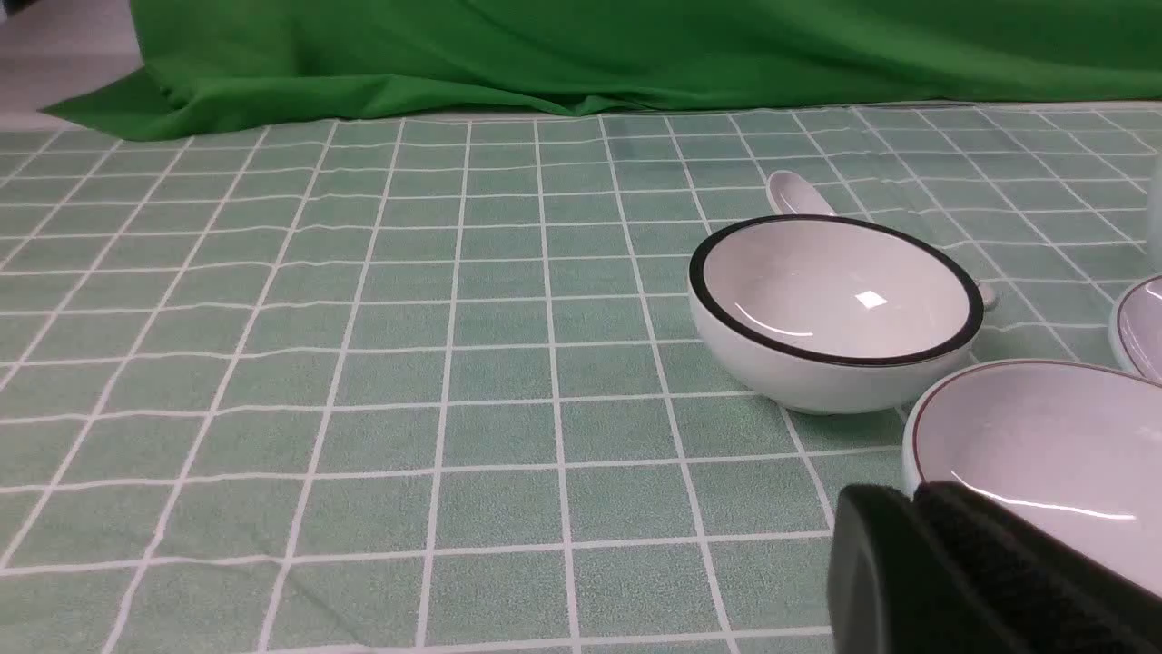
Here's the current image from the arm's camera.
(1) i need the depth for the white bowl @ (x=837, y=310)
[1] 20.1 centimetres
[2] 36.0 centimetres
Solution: 2
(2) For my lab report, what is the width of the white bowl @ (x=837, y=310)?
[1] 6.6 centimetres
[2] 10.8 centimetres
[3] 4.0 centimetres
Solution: 2
